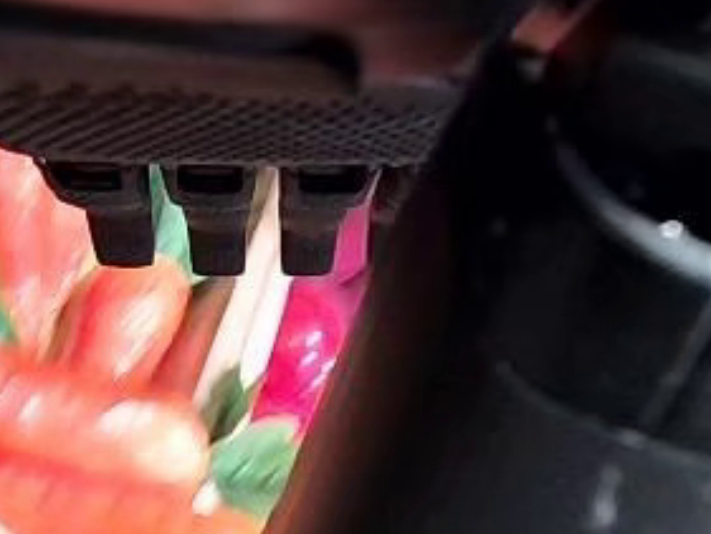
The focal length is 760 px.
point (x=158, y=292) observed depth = 290 mm
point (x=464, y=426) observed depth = 57 mm
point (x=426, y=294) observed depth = 59 mm
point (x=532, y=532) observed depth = 58 mm
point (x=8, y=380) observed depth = 183 mm
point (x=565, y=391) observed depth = 55 mm
